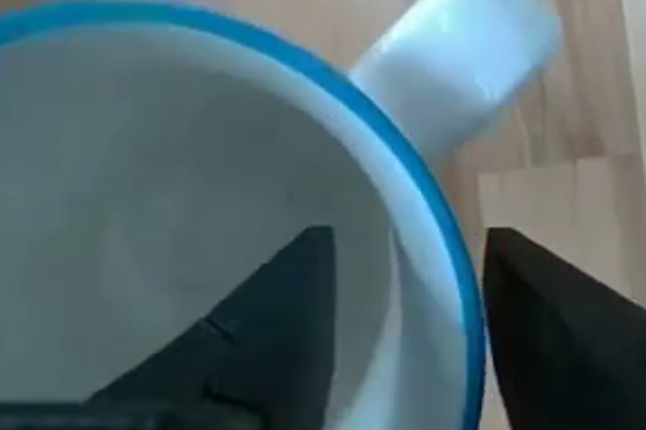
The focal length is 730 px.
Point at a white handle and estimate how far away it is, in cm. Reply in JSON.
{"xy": [471, 41], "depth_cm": 9.5}
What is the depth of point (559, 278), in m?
0.09
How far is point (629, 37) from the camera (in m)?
0.19
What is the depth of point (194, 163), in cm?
13.0
